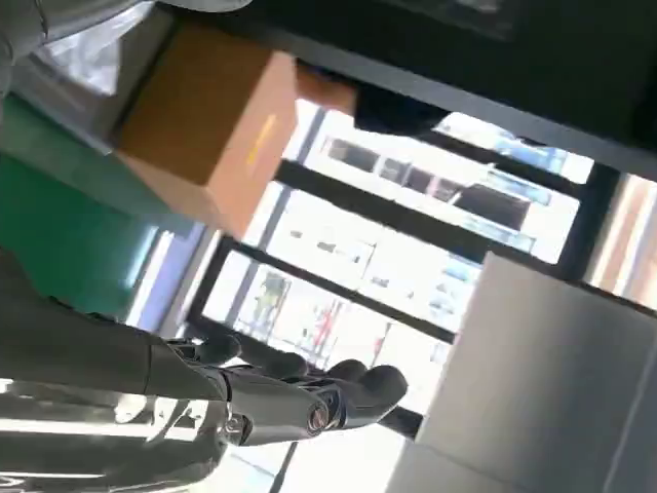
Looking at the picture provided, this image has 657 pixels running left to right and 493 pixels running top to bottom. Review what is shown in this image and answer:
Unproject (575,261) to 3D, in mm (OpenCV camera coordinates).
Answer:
(1166, 71, 2203)

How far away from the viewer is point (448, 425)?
2.21 meters

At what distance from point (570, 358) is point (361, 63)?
2.25m

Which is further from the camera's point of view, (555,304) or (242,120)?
(555,304)

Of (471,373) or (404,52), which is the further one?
(471,373)

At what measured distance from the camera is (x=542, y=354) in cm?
219.9

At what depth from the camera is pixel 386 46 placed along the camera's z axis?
0.37m

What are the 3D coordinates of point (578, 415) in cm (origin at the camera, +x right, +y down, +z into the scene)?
(117.7, 80.1, 218.7)

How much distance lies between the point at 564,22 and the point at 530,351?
211.2 cm

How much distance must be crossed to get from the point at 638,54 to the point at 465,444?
2.20 meters

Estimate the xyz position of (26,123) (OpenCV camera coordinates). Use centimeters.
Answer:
(-23.7, -9.7, 32.8)

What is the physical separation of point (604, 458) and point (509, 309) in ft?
2.64

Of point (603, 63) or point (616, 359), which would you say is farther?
point (616, 359)

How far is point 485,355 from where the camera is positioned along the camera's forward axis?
2209 mm

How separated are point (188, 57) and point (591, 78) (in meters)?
0.35

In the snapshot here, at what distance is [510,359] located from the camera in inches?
86.68

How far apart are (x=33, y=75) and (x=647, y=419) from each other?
8.775ft

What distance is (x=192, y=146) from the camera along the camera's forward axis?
1.405 feet

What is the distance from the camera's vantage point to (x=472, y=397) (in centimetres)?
220.3

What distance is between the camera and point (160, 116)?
1.384 feet

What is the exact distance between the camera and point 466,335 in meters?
2.22
